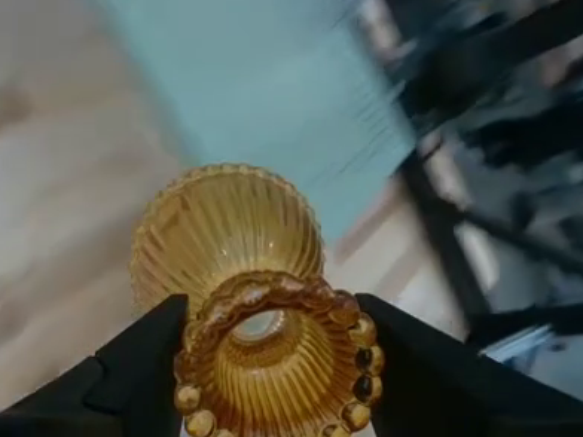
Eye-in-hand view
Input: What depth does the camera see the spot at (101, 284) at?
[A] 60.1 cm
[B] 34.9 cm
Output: B
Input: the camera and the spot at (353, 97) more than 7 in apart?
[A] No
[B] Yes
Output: B
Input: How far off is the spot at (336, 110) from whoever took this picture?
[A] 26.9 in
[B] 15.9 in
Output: B
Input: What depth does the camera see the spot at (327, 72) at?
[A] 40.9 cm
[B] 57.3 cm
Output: A
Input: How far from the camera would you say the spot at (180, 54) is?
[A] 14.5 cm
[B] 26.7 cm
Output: B
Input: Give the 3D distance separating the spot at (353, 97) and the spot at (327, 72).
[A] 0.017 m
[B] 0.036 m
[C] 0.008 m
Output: B
